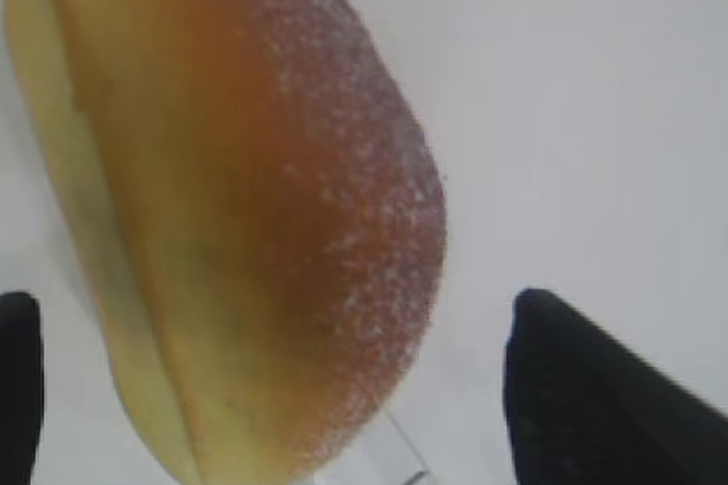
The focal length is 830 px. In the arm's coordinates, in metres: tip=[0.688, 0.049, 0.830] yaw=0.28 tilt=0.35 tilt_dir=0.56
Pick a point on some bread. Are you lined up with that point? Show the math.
Bread: pixel (239, 163)
Going straight down, the gripper lands at: (268, 338)
Error right in the picture ~ -0.005 m
Error up in the picture ~ 0.027 m
Picture right, in the arm's axes = (cos(yaw), sin(yaw)) = (cos(0.28), sin(0.28)) = (0.961, 0.276)
Picture up, in the arm's axes = (-sin(yaw), cos(yaw)) = (-0.276, 0.961)
Move = error right * picture right + error up * picture up = -0.005 * (0.961, 0.276) + 0.027 * (-0.276, 0.961) = (-0.012, 0.025) m
New position = tip + move = (0.688, 0.049) + (-0.012, 0.025) = (0.676, 0.074) m
Distance to move = sqrt((-0.012)**2 + 0.025**2) = 0.028 m
Lined up (within 0.02 m)? 0.028 >= 0.02, so no
